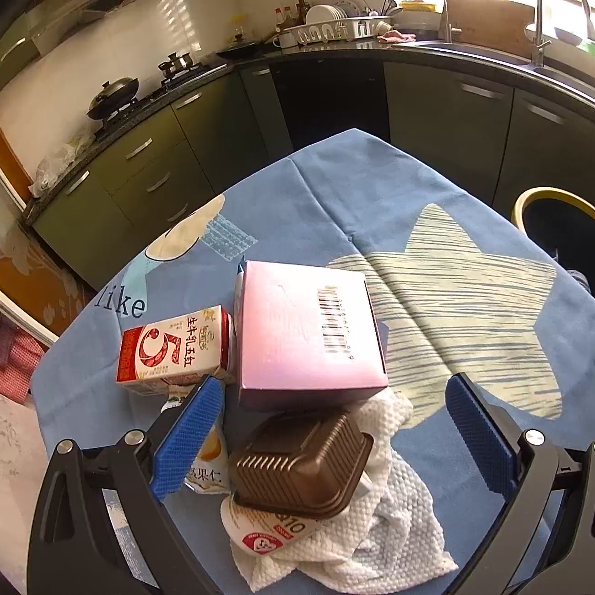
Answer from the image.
Suppose the planner flips the frame vertically. Which side, right or left, holds the bin @ [523, 202]? right
In a list sorted by decreasing x-coordinate, would an object exactly at the image centre come before or after the bin @ [523, 202]? after
